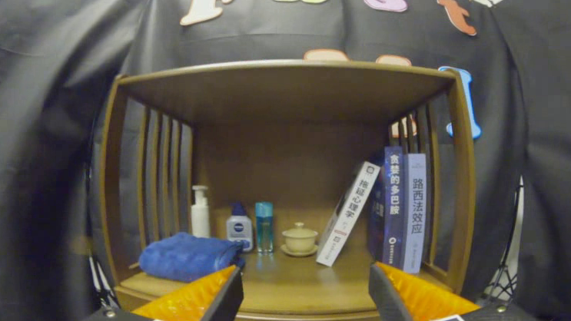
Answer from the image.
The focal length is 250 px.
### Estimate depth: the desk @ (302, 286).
Roughly 35.9 cm

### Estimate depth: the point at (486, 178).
Roughly 65.3 cm

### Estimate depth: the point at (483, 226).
Roughly 64.6 cm

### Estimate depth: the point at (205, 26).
Roughly 74.8 cm

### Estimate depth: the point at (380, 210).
Roughly 45.4 cm

